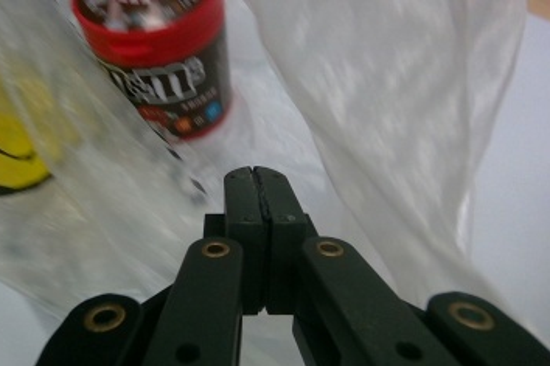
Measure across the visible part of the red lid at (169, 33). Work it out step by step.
Actual size ~ 5.5 cm
Edge pixels: (84, 33), (218, 33)
Size in pixels = 218 - 84 = 134 px
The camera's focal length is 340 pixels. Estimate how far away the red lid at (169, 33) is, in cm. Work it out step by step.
Distance from the camera = focal length * actual size / size in pixels = 340 * 5.5 / 134 = 14.0 cm
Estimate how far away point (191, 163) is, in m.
0.183
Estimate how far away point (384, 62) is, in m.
0.212
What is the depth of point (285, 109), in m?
0.199
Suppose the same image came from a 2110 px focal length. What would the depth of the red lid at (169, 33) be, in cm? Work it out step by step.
Distance from the camera = focal length * actual size / size in pixels = 2110 * 5.5 / 134 = 86.6 cm
